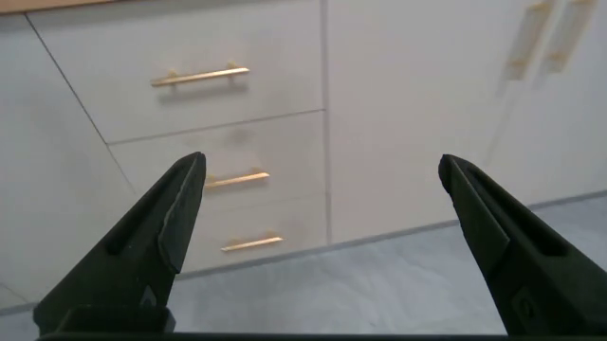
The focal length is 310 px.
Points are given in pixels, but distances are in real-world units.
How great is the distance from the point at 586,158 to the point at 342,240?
2.402 ft

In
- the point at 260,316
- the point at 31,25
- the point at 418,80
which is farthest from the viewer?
the point at 260,316

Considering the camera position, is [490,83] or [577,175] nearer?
[490,83]

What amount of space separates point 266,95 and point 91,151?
1.044ft

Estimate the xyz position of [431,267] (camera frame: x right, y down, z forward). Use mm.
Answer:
(372, 287, 893)

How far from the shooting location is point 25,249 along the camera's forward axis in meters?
0.665

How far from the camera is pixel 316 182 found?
0.723 metres

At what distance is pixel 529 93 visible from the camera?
672 mm

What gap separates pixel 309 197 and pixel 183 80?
0.399 meters

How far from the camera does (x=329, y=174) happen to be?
0.714 metres

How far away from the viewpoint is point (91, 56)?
43.6cm

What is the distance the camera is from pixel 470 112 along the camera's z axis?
67.4 cm

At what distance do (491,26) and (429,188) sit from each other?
0.429 meters

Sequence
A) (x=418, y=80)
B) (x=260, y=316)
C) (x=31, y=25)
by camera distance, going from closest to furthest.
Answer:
1. (x=31, y=25)
2. (x=418, y=80)
3. (x=260, y=316)

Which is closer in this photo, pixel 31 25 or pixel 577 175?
pixel 31 25

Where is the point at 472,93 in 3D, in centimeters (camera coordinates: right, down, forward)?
(35.3, -15.7, 63.9)

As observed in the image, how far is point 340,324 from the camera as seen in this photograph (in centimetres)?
82.2

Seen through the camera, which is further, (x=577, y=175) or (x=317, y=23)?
(x=577, y=175)

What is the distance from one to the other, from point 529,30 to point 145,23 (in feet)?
2.136

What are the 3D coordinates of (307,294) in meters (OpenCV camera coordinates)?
(0.014, 0.348, 0.856)

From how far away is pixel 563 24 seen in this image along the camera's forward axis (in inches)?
22.35

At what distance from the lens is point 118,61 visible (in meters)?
0.449

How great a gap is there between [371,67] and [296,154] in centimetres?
22.6
